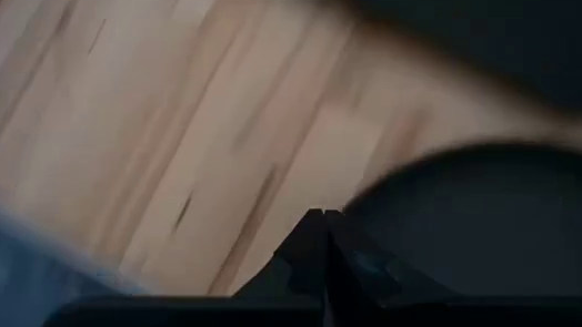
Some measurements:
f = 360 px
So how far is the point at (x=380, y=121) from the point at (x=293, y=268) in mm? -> 166 mm
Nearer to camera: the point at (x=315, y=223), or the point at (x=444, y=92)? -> the point at (x=315, y=223)
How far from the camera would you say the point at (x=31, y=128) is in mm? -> 227 mm
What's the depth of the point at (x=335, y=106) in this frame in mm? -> 221 mm
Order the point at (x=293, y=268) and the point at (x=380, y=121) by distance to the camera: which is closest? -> the point at (x=293, y=268)
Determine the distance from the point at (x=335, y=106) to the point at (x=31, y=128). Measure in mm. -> 192 mm
